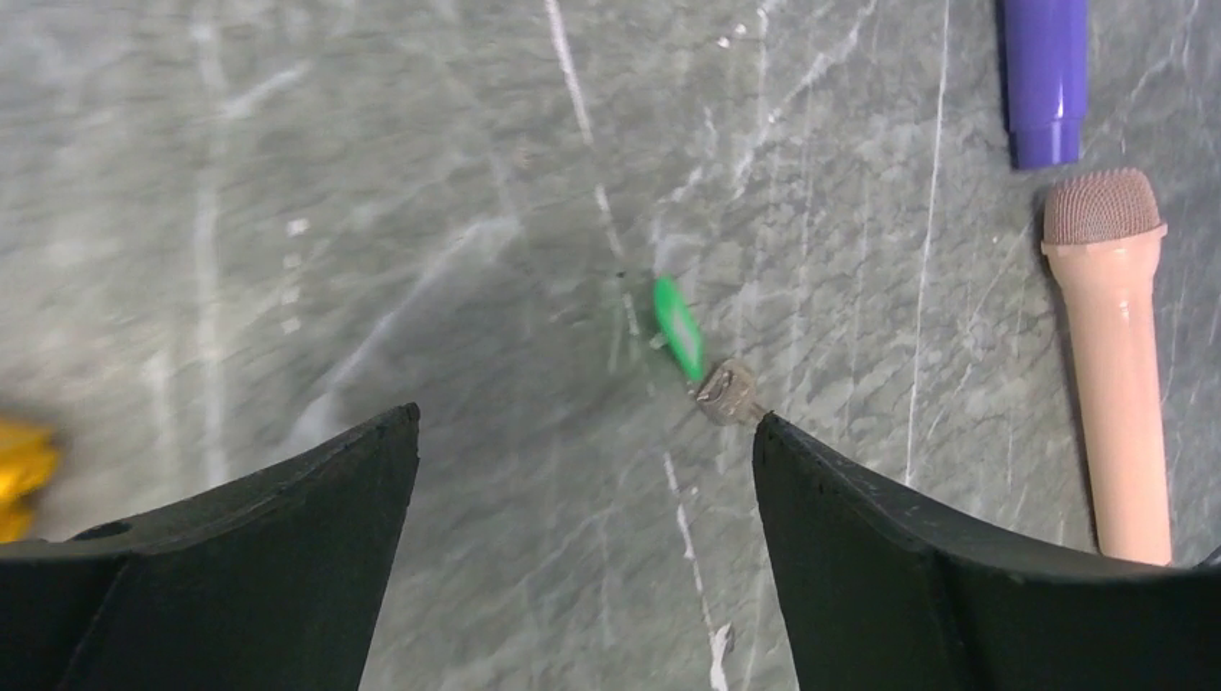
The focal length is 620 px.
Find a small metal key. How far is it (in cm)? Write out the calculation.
Location: (726, 402)
Endpoints: (713, 418), (753, 377)
Apparent span = √((753 − 713)² + (418 − 377)²) = 57 px
Actual span ≈ 2.4 cm
Distance from the camera = focal length × actual span ÷ apparent span = 620 × 2.4 ÷ 57 = 26.1 cm
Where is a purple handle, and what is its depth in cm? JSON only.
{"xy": [1040, 71], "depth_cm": 29.4}
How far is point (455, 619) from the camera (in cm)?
20.7
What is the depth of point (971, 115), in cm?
30.5
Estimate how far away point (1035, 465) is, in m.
0.333
